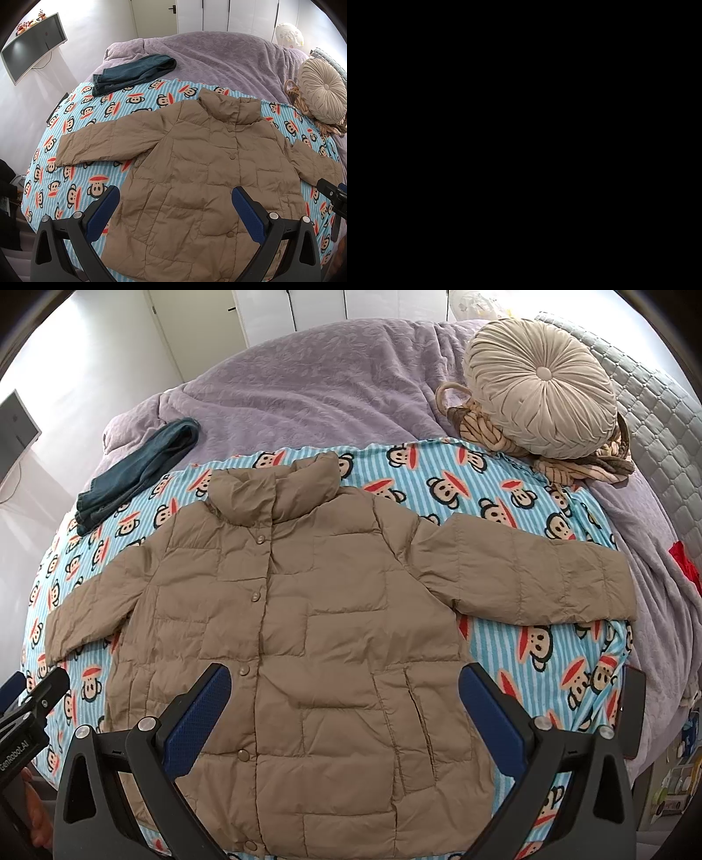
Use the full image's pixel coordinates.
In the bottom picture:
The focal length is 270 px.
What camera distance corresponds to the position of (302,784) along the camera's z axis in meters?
0.227

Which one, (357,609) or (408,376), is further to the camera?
(408,376)

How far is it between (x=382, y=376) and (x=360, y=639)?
691mm

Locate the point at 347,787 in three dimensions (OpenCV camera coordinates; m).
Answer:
(0.004, 0.211, 0.225)

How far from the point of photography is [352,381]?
58.7 centimetres

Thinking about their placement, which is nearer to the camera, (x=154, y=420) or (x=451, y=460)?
(x=451, y=460)

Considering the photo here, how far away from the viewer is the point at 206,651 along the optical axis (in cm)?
30.9

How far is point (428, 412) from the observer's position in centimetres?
52.6

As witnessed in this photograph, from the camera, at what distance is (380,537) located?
381 millimetres

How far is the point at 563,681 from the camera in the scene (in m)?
0.279

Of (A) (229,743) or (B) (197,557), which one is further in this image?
(B) (197,557)

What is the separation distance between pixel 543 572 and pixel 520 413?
323 millimetres

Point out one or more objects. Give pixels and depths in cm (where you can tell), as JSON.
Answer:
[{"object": "jacket", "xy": [334, 624], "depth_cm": 32.1}, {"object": "cushion", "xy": [544, 387]}, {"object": "basket", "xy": [465, 417], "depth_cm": 45.0}]

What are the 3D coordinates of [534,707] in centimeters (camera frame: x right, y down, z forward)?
(26.6, 16.7, 27.5)

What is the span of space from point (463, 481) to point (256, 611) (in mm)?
419

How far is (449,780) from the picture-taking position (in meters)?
0.224

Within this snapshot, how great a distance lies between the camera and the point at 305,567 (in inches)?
14.64

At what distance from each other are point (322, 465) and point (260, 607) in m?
0.242
